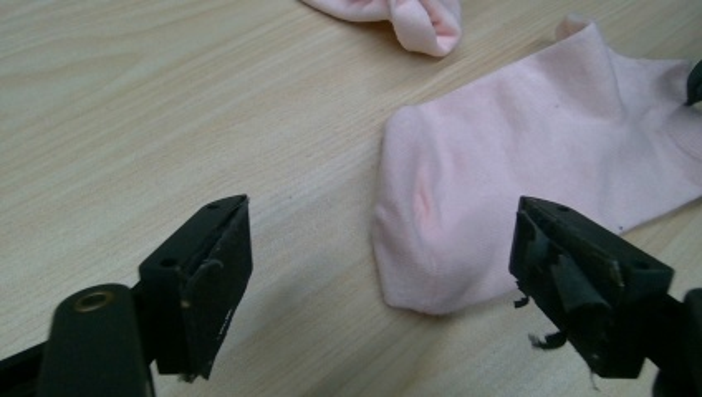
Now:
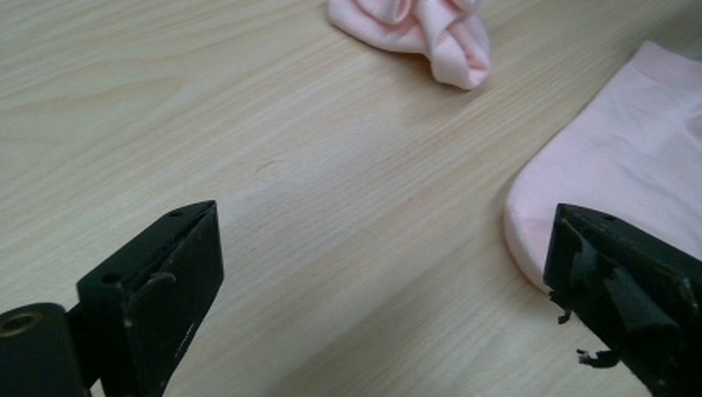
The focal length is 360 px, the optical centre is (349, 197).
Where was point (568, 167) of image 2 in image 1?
[547, 131]
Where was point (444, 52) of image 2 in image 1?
[406, 11]
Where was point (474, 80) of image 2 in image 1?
[443, 45]
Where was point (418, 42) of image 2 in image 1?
[380, 6]
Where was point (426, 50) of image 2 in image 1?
[388, 13]
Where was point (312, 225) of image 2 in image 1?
[265, 194]
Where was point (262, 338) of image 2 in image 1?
hidden
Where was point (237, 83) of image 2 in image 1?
[196, 57]
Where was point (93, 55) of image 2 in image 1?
[51, 34]
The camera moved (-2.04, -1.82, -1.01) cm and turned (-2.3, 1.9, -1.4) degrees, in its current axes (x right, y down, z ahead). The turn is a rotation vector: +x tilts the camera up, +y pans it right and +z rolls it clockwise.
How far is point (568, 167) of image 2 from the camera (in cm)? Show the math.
Match in image 1: (547, 131)
Lens distortion: small
With the camera's turn undone = (547, 131) rotated by (2.3, -1.9, 1.4) degrees = (535, 122)
Shift in y = 122 - 167 = -45 px
Pixels from centre = 122 - 197 = -75 px
Depth = (focal length * move down - pixels from centre * move ahead) / shift = (360 * (-1.82) - (-75) * (-1.01)) / (-45) = (-655.2 - 75.75) / (-45) = -730.95 / (-45) = 16.2 cm
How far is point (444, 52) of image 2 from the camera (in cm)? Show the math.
Match in image 1: (406, 11)
Lens distortion: small
With the camera's turn undone = (406, 11) rotated by (2.3, -1.9, 1.4) degrees = (400, -5)
Shift in y = -5 - 52 = -57 px
Pixels from centre = -5 - 197 = -202 px
Depth = (focal length * move down - pixels from centre * move ahead) / shift = (360 * (-1.82) - (-202) * (-1.01)) / (-57) = (-655.2 - 204.02) / (-57) = -859.22 / (-57) = 15.1 cm
